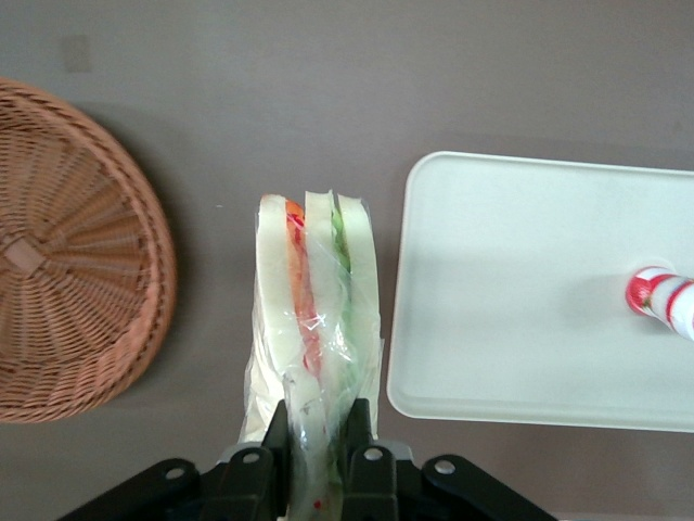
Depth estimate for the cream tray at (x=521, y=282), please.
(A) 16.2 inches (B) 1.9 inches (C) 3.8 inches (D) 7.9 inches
A
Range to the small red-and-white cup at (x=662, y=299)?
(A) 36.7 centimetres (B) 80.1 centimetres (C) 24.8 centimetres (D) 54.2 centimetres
A
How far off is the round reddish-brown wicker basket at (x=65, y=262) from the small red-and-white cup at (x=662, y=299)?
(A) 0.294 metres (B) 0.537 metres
B
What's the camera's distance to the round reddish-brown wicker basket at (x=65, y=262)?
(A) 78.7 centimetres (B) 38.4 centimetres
B
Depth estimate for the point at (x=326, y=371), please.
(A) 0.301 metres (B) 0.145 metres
B
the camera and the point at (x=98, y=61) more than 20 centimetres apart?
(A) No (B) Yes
B
